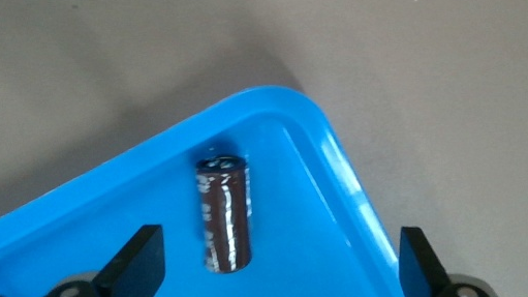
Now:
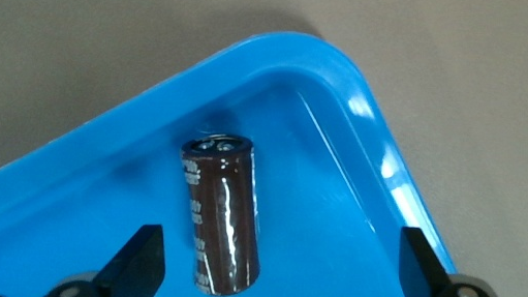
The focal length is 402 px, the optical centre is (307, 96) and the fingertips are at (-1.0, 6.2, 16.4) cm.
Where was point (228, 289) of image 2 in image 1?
[228, 268]
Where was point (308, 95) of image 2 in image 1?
[289, 129]
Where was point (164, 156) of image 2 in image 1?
[182, 171]
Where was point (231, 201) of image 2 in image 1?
[232, 204]
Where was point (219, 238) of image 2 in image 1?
[222, 231]
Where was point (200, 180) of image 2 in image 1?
[209, 189]
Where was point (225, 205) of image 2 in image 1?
[226, 207]
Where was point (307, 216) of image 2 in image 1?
[289, 216]
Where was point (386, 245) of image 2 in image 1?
[349, 240]
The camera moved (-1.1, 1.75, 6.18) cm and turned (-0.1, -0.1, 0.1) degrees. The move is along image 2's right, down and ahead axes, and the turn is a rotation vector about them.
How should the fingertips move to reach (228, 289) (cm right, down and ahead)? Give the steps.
Match in image 1: (228, 268)
Lens distortion: small
Corrected for the turn = (228, 268) rotated by (0.1, 0.1, -0.1) degrees = (229, 267)
Disparity in y = 267 - 289 = -22 px
Pixels from centre = 267 - 96 = 171 px
Depth = (focal length · move down - pixels from centre · move ahead) / disparity = (402 · 1.75 - 171 · 6.18) / (-22) = (703.5 - 1056.78) / (-22) = -353.28 / (-22) = 16.1 cm
Right of the camera = (x - centre x) · depth / focal length = (228 - 307) · 16.1 / 402 = -3.2 cm
Down from the camera = (y - centre y) · depth / focal length = (289 - 96) · 16.1 / 402 = 7.7 cm
Offset = (right, down, depth) - fingertips = (-3.2, 7.7, 16.1) - (-1.0, 6.2, 16.4) = (-2.2, 1.5, -0.3) cm
Would closing now pinch that exact spot? maybe
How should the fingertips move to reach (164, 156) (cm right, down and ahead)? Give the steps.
Match in image 1: (182, 171)
Lens distortion: small
Corrected for the turn = (182, 171) rotated by (0.1, 0.1, -0.1) degrees = (183, 170)
Disparity in x = 183 - 164 = 19 px
Pixels from centre = 183 - 307 = -124 px
Depth = (focal length · move right - pixels from centre · move ahead) / disparity = (402 · (-1.1) - (-124) · 6.18) / 19 = (-442.2 - (-766.32)) / 19 = 324.12 / 19 = 17.1 cm
Right of the camera = (x - centre x) · depth / focal length = (164 - 307) · 17.1 / 402 = -6.1 cm
Down from the camera = (y - centre y) · depth / focal length = (156 - 96) · 17.1 / 402 = 2.6 cm
Offset = (right, down, depth) - fingertips = (-6.1, 2.6, 17.1) - (-1.0, 6.2, 16.4) = (-5.1, -3.6, 0.7) cm
Would closing now pinch that exact spot? no
